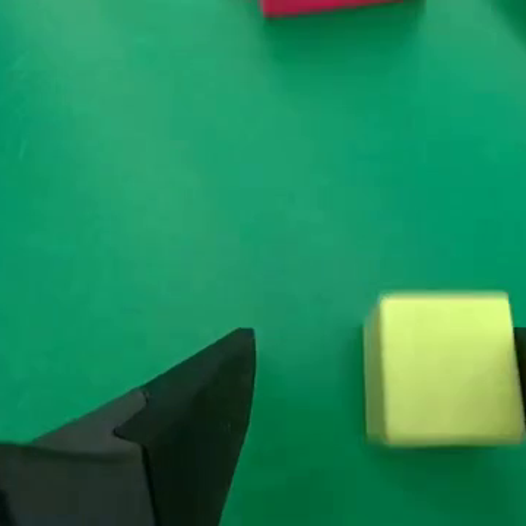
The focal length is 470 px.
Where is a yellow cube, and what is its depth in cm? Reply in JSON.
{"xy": [443, 367], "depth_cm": 9.9}
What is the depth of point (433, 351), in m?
0.10
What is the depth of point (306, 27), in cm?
16.4
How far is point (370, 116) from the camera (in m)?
0.15
